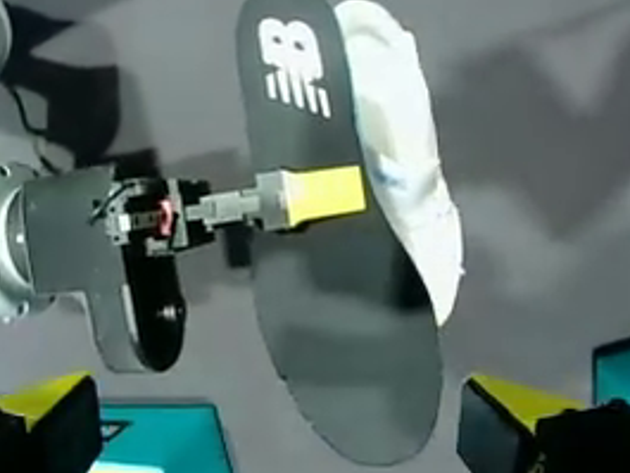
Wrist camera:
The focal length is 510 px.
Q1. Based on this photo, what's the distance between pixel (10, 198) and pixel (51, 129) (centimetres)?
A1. About 32.5 centimetres, straight-line.

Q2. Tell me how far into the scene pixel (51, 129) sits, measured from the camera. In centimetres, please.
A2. 52.7 centimetres.

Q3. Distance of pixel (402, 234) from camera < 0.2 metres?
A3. no

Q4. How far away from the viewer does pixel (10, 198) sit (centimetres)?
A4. It's roughly 25.0 centimetres from the lens.

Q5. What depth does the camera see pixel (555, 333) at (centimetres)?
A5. It's roughly 46.0 centimetres from the lens.

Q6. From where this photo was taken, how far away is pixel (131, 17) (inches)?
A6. It's roughly 19.6 inches from the lens.

